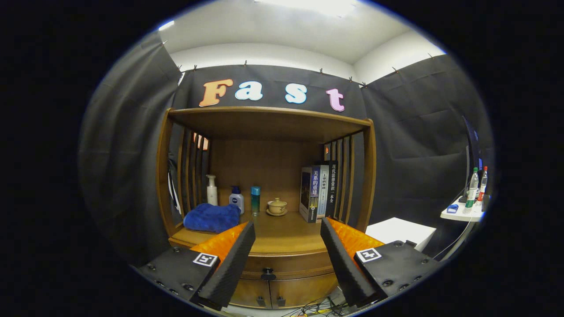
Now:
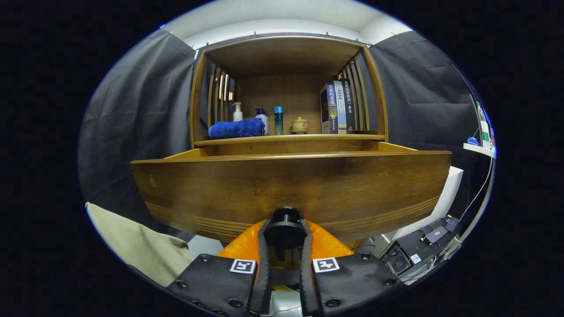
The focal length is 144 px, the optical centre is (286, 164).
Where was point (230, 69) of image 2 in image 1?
[204, 130]
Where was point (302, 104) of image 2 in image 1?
[281, 179]
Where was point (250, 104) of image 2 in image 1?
[225, 173]
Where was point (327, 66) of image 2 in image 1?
[316, 138]
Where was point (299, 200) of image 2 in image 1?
out of view
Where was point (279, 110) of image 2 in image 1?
[257, 192]
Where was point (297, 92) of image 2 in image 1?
[277, 164]
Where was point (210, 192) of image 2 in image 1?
out of view
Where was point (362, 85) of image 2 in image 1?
[353, 178]
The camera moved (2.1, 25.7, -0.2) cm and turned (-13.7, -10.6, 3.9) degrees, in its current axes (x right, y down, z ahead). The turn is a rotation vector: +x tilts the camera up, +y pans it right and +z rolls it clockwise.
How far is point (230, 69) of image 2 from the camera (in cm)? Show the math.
Match in image 1: (204, 130)
Lens distortion: too large to triangulate
Depth by eye ≈ 48.3 cm
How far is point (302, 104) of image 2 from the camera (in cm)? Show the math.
Match in image 1: (281, 179)
Lens distortion: too large to triangulate
Depth by eye ≈ 64.5 cm
